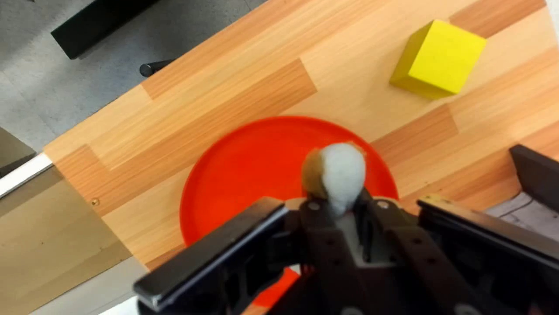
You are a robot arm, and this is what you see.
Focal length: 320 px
Can you tell if the orange plate at (244,168) is closer to the camera than the surface at (350,277)?
A. No
B. Yes
A
Given the surface at (241,216) and the surface at (112,134), return the one closer to the camera.
A. the surface at (112,134)
B. the surface at (241,216)
B
What's the spatial distance between the surface at (241,216) and the orange plate at (244,168)?
A. 25.1 cm
B. 15.6 cm
B
The surface at (331,134) is how far from the surface at (112,134)?
A. 6.4 cm
B. 10.8 cm
C. 30.7 cm
D. 18.2 cm
D
Work out how far the surface at (152,126) is from the camera's viewpoint.
A. 90.4 cm
B. 26.5 cm
C. 39.9 cm
D. 60.1 cm
B
Is the surface at (436,169) less than 47 cm out from the lens?
A. No
B. Yes
B
Say the depth of the surface at (331,134).
A. 25.7 cm
B. 17.8 cm
A
does the camera sit more than 47 cm from the surface at (333,21)
A. Yes
B. No
B
